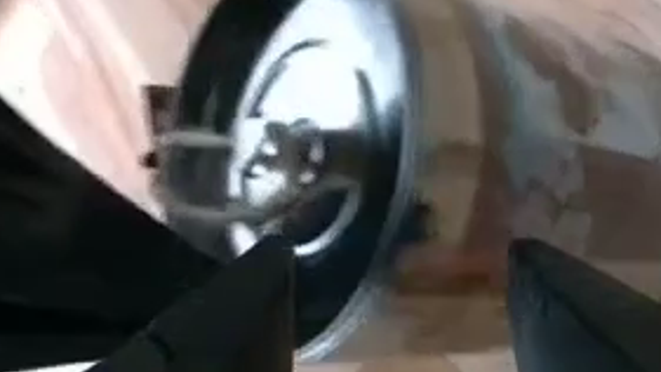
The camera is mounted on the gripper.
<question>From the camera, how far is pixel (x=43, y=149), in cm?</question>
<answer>14.7 cm</answer>
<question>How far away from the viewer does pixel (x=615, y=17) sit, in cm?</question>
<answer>24.7 cm</answer>
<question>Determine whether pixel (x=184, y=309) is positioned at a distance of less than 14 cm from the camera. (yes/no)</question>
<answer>yes</answer>
